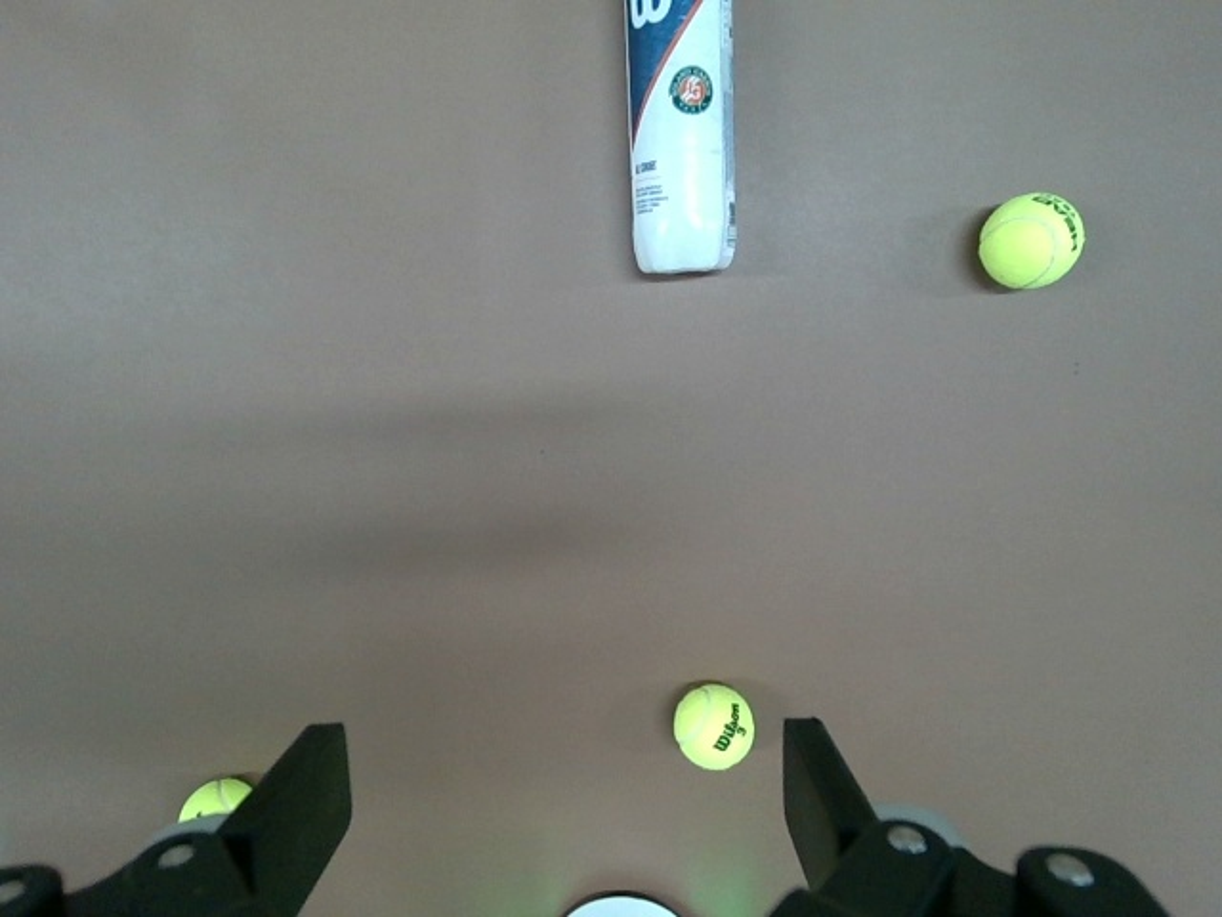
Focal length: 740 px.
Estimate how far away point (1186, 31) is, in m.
0.525
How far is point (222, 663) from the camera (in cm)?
68.1
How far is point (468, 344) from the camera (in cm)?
60.4
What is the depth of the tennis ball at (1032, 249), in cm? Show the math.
True size ≈ 6.5 cm
Opposite edges: (1032, 193), (1032, 287)
Size in pixels = 287 − 193 = 94 px
Depth = focal length × true size ÷ size in pixels = 740 × 6.5 ÷ 94 = 51.2 cm
